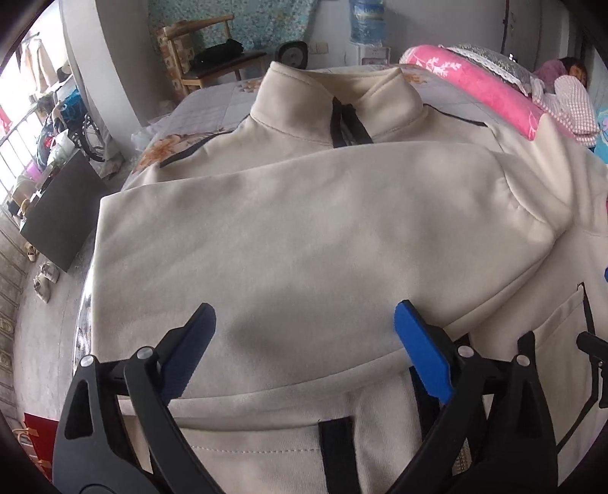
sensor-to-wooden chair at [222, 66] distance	83.5 cm
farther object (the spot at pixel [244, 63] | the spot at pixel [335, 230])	the spot at pixel [244, 63]
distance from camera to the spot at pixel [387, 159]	16.3 cm
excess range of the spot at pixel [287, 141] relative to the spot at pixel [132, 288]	7.5 cm
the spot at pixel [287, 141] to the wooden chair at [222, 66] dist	106.6 cm
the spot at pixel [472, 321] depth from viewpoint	9.9 cm
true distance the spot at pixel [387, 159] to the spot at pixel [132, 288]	20.2 cm
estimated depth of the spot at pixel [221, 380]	9.2 cm
